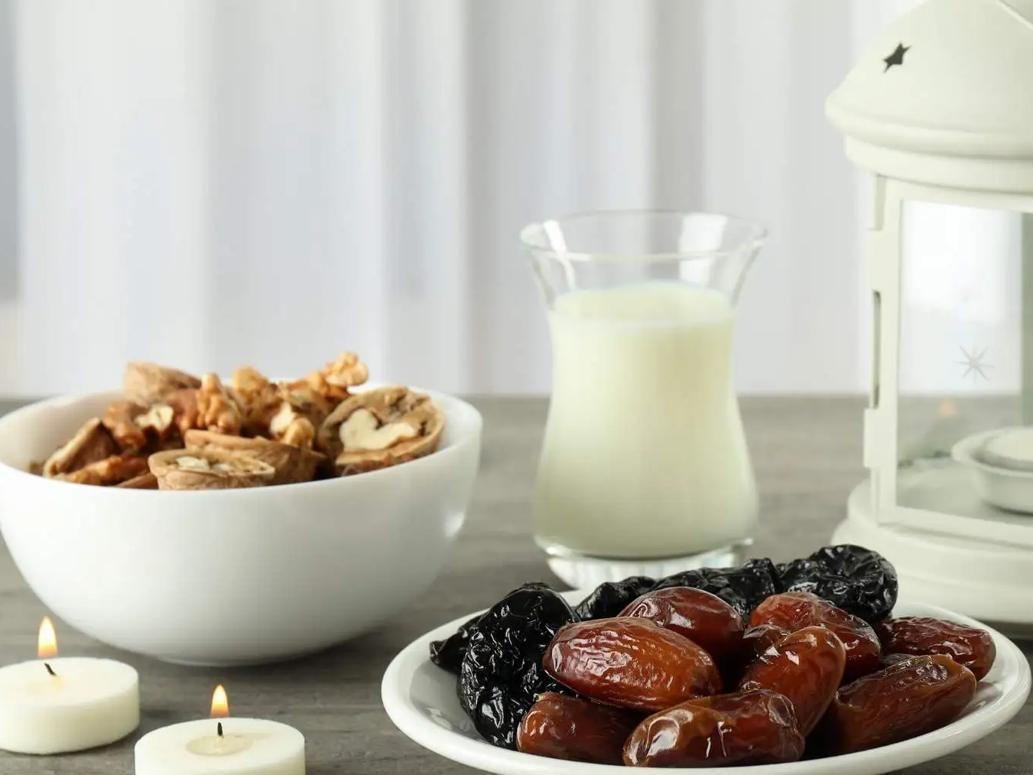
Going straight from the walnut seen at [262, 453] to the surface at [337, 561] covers 3 centimetres.
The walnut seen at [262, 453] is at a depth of 75 centimetres.
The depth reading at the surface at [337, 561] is 75 centimetres.
